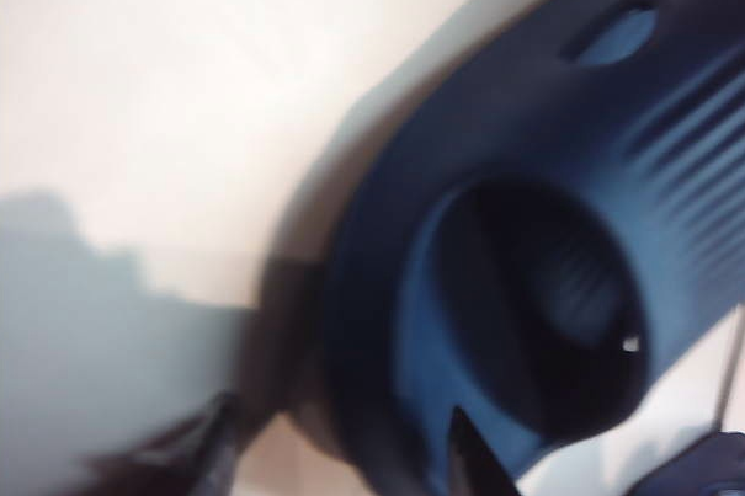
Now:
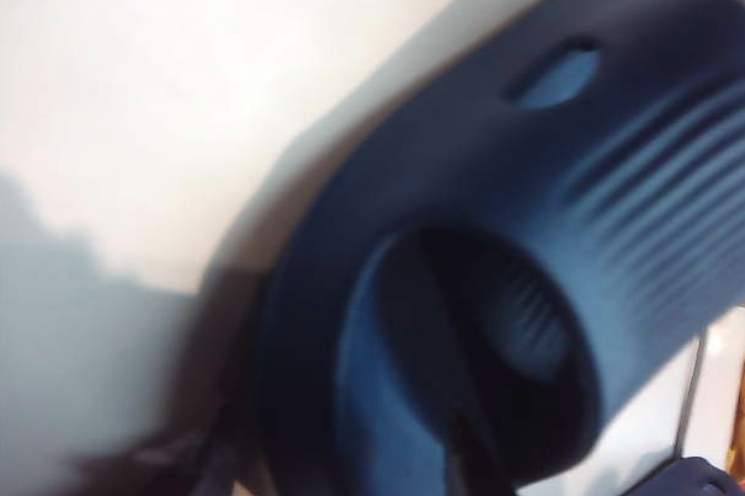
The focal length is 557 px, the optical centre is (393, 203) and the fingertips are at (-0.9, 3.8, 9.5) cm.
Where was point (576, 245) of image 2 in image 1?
[636, 198]
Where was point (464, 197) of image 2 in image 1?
[523, 150]
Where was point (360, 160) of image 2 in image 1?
[417, 123]
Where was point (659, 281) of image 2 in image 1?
[715, 237]
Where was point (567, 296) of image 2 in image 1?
[624, 248]
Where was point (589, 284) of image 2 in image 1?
[647, 238]
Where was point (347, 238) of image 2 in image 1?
[408, 198]
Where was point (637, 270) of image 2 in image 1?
[694, 225]
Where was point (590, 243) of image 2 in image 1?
[649, 196]
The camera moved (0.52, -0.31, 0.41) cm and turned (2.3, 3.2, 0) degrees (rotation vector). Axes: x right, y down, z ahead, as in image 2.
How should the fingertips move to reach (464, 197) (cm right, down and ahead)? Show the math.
Same point in image 1: (523, 150)
Lens distortion: small
Corrected for the turn = (523, 150) rotated by (-2.3, -3.2, 0) degrees = (490, 173)
Disparity in x = 490 - 464 = 26 px
Pixels from centre = 490 - 393 = 97 px
Depth = (focal length · move right - pixels from centre · move ahead) / disparity = (557 · 0.52 - 97 · 0.41) / 26 = (289.64 - 39.77) / 26 = 249.87 / 26 = 9.6 cm
Right of the camera = (x - centre x) · depth / focal length = (464 - 393) · 9.6 / 557 = 1.2 cm
Down from the camera = (y - centre y) · depth / focal length = (197 - 203) · 9.6 / 557 = -0.1 cm
From the fingertips = (right, down, depth) - fingertips = (1.2, -0.1, 9.6) - (-0.9, 3.8, 9.5) = (2.1, -3.9, 0.1) cm
Between the fingers? no
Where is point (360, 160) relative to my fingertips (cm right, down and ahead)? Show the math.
Same point in image 1: (417, 123)
Lens distortion: small
Corrected for the turn = (417, 123) rotated by (-2.3, -3.2, 0) degrees = (386, 146)
Disparity in x = 386 - 360 = 26 px
Pixels from centre = 386 - 393 = -7 px
Depth = (focal length · move right - pixels from centre · move ahead) / disparity = (557 · 0.52 - (-7) · 0.41) / 26 = (289.64 - (-2.87)) / 26 = 292.51 / 26 = 11.3 cm
Right of the camera = (x - centre x) · depth / focal length = (360 - 393) · 11.3 / 557 = -0.7 cm
Down from the camera = (y - centre y) · depth / focal length = (160 - 203) · 11.3 / 557 = -0.9 cm
From the fingertips = (right, down, depth) - fingertips = (-0.7, -0.9, 11.3) - (-0.9, 3.8, 9.5) = (0.2, -4.7, 1.8) cm
Between the fingers? no
